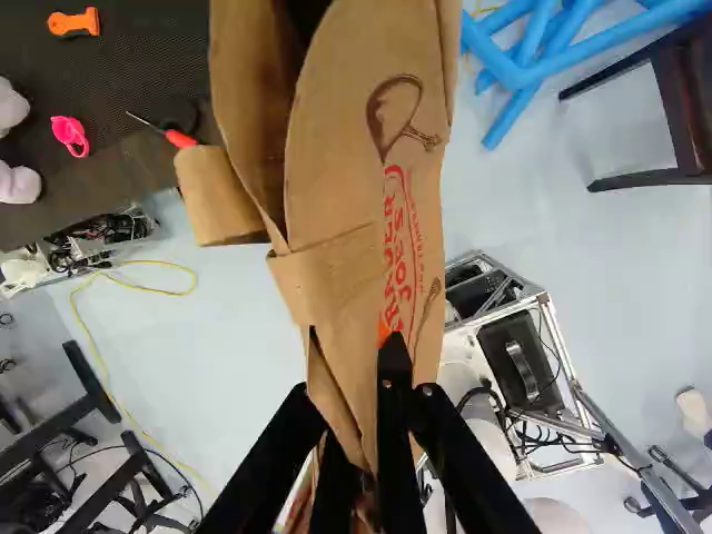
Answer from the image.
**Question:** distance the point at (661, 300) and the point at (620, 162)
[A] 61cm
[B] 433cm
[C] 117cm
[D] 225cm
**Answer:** [A]

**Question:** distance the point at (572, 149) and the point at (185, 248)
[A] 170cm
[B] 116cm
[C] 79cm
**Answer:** [A]

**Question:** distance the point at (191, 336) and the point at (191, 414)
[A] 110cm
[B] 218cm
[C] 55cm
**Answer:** [C]

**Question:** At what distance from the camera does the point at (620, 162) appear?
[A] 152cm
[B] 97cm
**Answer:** [B]

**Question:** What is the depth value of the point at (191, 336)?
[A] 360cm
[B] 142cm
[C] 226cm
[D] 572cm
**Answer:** [B]

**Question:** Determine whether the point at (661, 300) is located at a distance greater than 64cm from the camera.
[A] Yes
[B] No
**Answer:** [A]

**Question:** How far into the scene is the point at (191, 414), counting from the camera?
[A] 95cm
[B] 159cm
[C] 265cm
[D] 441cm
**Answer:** [B]

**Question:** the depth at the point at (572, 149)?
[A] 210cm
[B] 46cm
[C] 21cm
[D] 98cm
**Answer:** [D]

